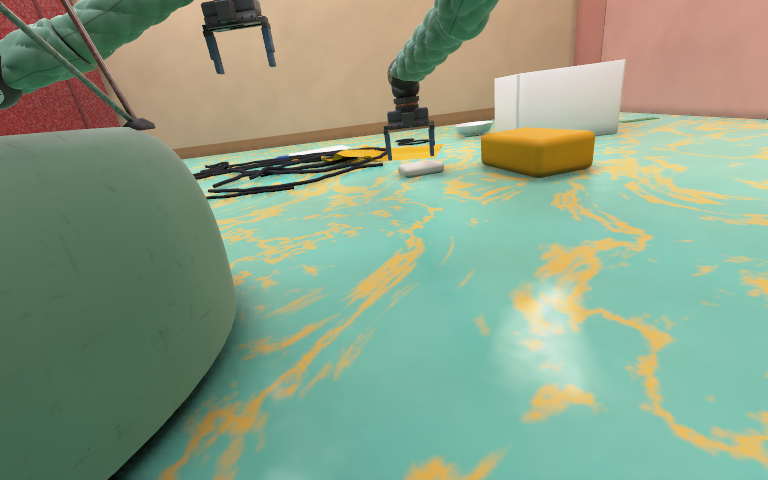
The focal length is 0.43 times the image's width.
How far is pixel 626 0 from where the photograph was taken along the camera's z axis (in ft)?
5.66

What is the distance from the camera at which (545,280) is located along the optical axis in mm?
393

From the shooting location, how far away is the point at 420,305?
377 millimetres

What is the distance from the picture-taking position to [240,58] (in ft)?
7.60

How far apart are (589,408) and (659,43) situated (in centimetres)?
197.3

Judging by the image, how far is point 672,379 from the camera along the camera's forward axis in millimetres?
249

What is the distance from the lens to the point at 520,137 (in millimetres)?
837

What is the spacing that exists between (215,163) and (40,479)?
81.85 inches

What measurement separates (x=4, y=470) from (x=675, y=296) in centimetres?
49.9

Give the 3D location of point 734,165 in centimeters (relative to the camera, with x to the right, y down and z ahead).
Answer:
(71.9, -15.3, 71.0)

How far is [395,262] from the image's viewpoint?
48.5 cm

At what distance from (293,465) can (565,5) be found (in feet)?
9.13

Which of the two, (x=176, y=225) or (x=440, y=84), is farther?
(x=440, y=84)

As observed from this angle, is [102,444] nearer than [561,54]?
Yes

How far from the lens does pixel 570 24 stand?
2.20 metres

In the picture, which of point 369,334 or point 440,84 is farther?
point 440,84

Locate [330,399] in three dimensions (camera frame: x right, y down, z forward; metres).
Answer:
(-0.042, 0.125, 0.271)

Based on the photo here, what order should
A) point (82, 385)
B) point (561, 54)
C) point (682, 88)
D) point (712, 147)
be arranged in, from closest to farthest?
point (82, 385)
point (712, 147)
point (682, 88)
point (561, 54)

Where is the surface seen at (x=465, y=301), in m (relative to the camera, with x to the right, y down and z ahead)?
(0.088, 0.066, 0.374)

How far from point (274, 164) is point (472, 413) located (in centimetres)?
153.5

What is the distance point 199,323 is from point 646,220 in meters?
0.59

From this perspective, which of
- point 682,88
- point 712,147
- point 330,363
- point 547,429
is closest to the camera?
point 547,429

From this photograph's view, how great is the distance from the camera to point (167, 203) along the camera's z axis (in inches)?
10.64
